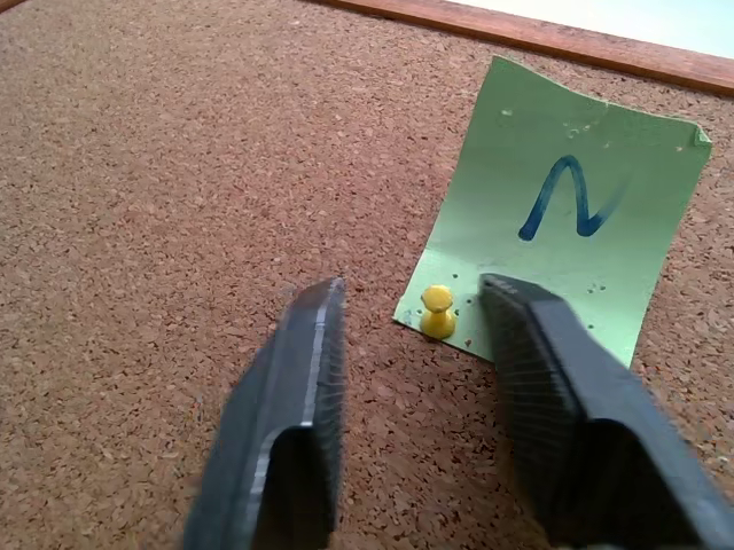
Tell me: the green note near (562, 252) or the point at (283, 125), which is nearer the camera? the green note near (562, 252)
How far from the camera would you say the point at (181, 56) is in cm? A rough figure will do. 18cm
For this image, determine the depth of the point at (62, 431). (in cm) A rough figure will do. 9cm
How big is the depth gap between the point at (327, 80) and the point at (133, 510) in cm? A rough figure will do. 8cm
